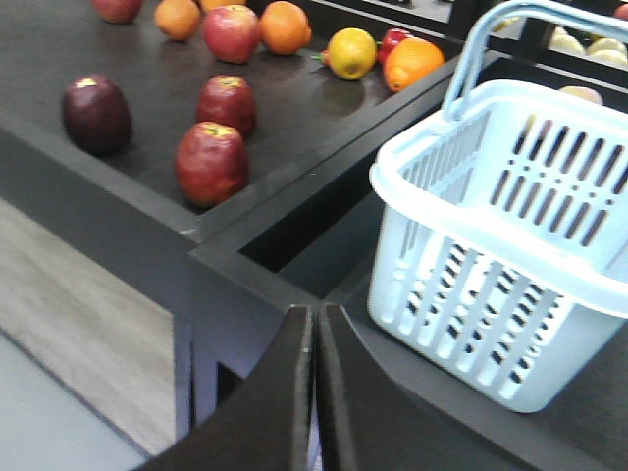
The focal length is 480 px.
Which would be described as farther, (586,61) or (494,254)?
(586,61)

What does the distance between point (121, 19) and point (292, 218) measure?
75.9cm

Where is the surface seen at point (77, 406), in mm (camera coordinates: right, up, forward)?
(-505, -402, 1053)

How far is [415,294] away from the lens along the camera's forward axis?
37.4 centimetres

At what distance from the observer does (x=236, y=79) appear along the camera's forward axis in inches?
23.85

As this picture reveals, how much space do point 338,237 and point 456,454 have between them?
15.88 inches

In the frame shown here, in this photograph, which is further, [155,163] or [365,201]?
[155,163]

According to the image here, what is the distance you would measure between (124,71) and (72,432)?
2.419 ft

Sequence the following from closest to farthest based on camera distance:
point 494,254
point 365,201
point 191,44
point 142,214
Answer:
point 494,254 < point 142,214 < point 365,201 < point 191,44

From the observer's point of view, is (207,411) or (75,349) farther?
(75,349)

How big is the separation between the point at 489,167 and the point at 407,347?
0.247 metres

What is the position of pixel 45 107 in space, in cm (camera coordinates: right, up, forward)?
(-35.5, 15.1, 65.4)

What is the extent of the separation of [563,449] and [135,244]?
0.346 m

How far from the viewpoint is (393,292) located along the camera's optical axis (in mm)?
366

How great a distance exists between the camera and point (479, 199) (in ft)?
1.825

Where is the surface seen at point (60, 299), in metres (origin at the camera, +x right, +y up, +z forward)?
(-0.403, -0.128, 0.784)

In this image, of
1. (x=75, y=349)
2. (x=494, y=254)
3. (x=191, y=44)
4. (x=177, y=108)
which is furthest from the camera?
(x=191, y=44)

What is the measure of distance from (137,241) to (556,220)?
43.7 centimetres

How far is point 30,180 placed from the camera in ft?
1.605

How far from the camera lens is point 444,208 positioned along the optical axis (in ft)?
0.959

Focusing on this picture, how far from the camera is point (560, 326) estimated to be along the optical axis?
0.286m

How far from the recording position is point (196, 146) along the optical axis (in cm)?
47.8

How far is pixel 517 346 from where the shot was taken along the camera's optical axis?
1.017ft
